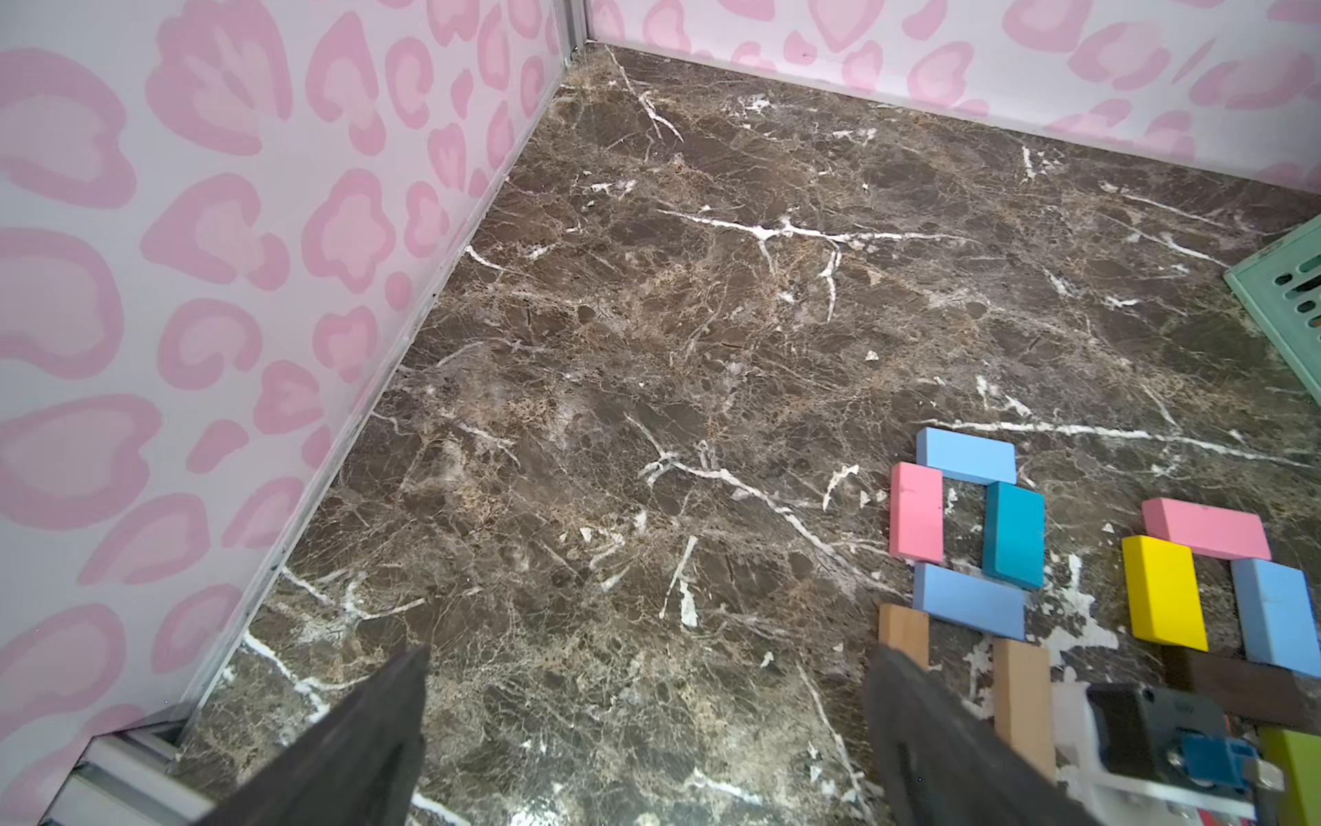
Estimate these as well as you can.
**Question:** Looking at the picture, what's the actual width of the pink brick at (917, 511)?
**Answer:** Edge to edge, the pink brick at (917, 511) spans 3.5 cm.

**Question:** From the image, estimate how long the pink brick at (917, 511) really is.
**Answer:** Judging from the image, the pink brick at (917, 511) is about 6.2 cm long.

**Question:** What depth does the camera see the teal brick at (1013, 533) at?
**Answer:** The teal brick at (1013, 533) has a depth from the camera of 30.7 cm.

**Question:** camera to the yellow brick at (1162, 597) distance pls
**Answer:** In camera coordinates, the yellow brick at (1162, 597) has a depth of 29.0 cm.

